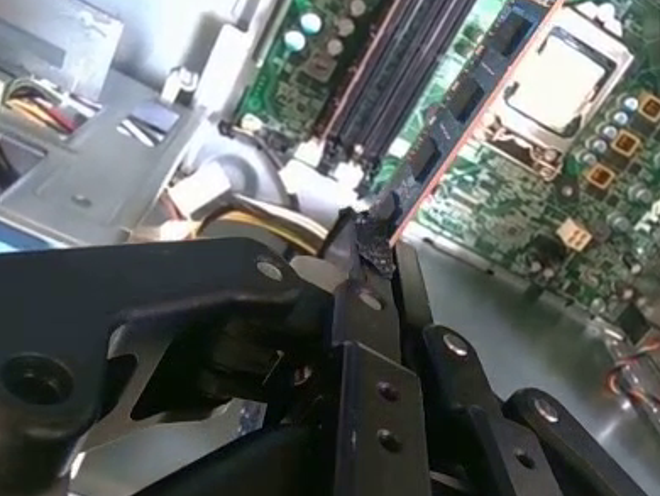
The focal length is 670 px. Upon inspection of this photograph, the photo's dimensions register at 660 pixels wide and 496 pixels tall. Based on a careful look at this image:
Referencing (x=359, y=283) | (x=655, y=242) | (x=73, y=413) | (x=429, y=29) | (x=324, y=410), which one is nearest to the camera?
(x=73, y=413)

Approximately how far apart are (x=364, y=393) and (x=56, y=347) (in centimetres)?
3.9

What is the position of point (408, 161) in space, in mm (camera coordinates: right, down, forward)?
(20, -22, 172)

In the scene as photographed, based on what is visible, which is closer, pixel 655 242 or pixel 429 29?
pixel 429 29

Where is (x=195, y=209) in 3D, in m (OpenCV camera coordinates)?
(-0.059, -0.017, 0.300)

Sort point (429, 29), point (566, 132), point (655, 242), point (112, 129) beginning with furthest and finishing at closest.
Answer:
point (655, 242)
point (566, 132)
point (429, 29)
point (112, 129)

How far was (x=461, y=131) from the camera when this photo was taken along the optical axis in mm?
159

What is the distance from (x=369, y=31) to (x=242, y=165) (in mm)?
89

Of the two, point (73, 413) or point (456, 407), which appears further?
point (456, 407)

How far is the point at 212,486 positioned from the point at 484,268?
0.954ft

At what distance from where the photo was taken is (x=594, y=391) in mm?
292

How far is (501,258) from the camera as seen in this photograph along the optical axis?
34.3 cm

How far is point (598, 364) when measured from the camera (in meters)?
0.32

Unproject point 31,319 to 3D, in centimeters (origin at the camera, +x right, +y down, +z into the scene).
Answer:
(-3.4, 0.8, 7.7)

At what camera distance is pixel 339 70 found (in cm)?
30.0

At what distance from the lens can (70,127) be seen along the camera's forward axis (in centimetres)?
25.2

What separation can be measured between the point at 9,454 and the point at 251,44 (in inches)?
10.45

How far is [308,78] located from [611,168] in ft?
0.49

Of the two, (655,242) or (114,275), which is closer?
(114,275)

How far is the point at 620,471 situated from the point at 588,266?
25.7cm

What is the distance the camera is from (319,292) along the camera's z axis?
122 millimetres

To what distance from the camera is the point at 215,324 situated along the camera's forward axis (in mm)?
102

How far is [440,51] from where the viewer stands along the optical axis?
29.2 centimetres
